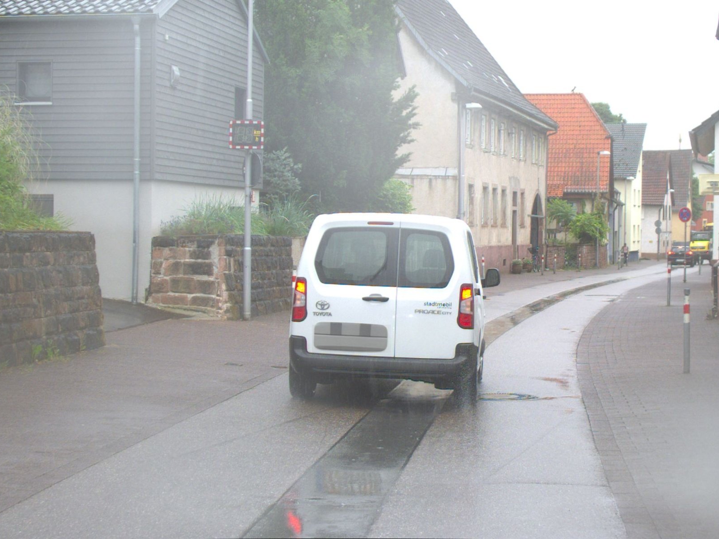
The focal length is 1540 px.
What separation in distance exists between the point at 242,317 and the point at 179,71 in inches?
176

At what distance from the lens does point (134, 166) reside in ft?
87.1

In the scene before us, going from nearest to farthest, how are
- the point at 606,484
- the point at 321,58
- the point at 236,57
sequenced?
the point at 606,484 → the point at 236,57 → the point at 321,58

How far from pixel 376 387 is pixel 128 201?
13700mm

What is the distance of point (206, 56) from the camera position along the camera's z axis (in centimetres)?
2842

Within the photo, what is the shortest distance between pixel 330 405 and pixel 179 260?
12.7m

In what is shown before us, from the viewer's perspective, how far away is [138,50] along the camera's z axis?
26471 mm

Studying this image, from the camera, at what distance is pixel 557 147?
75.2m

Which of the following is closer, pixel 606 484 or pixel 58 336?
pixel 606 484

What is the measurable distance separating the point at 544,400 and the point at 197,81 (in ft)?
46.3

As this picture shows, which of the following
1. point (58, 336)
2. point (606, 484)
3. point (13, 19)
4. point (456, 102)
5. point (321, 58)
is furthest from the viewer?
point (456, 102)

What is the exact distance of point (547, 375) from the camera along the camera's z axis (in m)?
18.3

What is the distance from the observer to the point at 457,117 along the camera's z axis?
5597 cm

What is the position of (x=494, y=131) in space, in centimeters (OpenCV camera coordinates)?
(526, -531, 5984)

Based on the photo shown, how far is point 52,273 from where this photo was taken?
1735 centimetres

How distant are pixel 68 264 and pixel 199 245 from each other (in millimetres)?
8404

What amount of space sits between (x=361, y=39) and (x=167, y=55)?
913cm

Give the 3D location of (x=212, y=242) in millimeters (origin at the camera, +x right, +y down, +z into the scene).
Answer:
(-2517, -461, 26334)

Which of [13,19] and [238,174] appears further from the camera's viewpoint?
[238,174]

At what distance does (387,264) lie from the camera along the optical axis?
45.3 ft

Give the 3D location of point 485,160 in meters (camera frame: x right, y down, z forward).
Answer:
(4.77, -4.11, 58.16)

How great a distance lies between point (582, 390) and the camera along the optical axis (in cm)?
1692
